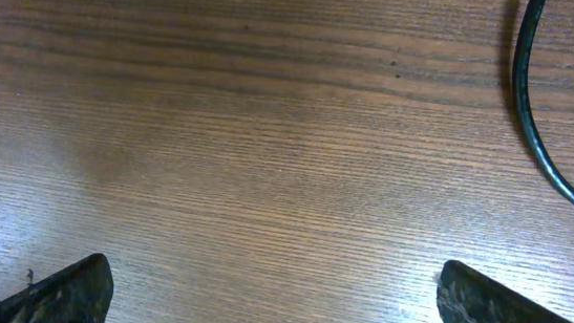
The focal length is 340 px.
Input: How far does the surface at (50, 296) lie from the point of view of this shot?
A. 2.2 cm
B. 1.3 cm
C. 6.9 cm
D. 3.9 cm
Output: C
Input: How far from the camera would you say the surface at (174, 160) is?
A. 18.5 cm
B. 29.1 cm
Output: A
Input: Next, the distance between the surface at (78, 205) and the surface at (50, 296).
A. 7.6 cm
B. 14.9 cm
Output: B
